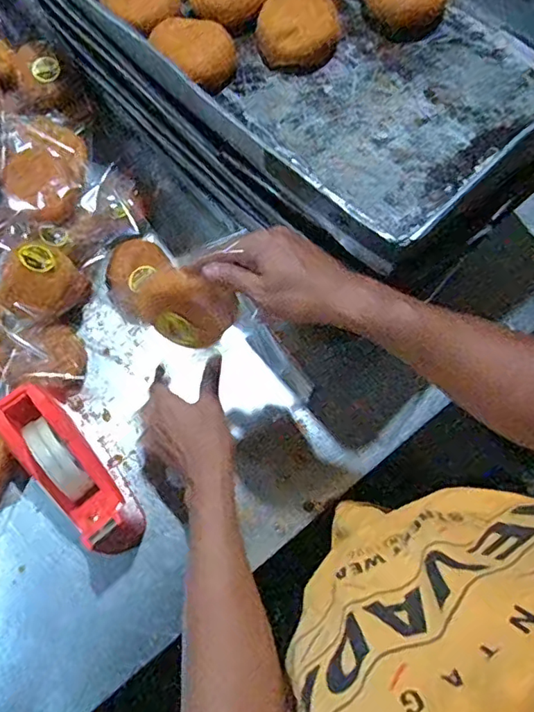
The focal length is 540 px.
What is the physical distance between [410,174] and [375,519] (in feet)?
1.17

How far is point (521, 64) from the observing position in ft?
1.99

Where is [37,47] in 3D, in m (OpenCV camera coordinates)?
(-0.330, -0.443, 0.739)

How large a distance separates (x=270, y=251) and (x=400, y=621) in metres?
0.28

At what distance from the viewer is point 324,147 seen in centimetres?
57.5

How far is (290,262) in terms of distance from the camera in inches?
17.07

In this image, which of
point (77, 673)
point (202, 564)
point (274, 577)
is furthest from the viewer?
point (274, 577)

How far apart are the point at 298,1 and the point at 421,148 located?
0.22 metres

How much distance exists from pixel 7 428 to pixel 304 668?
1.269 ft

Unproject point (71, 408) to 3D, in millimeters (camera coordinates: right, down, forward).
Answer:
(-248, 66, 681)

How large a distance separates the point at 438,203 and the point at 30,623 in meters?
0.65

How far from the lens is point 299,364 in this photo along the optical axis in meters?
0.72

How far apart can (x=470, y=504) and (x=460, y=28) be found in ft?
1.77

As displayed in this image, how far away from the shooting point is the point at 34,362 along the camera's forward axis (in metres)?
0.66

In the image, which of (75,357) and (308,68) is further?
(75,357)

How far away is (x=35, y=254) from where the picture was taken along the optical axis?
0.63m

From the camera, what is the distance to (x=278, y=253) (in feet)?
1.43

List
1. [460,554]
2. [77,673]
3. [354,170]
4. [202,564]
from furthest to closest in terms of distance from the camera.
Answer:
1. [77,673]
2. [354,170]
3. [202,564]
4. [460,554]

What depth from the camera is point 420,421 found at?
69.3 centimetres

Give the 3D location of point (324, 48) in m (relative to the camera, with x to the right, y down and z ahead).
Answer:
(0.066, -0.356, 0.606)

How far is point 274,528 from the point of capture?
66.8cm

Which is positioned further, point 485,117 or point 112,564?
point 112,564

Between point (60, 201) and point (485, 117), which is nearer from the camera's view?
point (485, 117)
